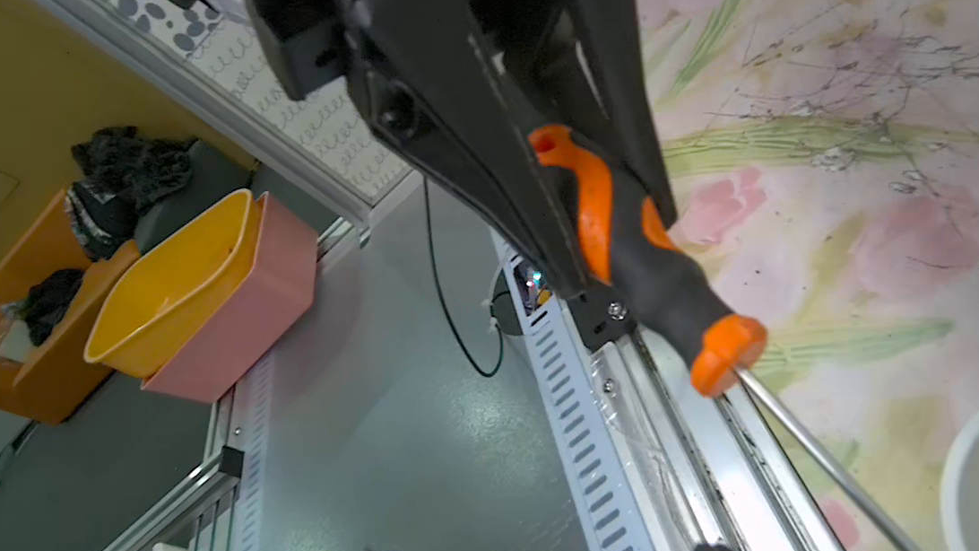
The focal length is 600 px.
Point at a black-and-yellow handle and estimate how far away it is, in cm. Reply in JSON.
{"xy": [633, 258], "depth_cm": 13.9}
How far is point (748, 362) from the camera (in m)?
0.128
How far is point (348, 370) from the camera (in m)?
0.637
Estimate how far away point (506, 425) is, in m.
0.463
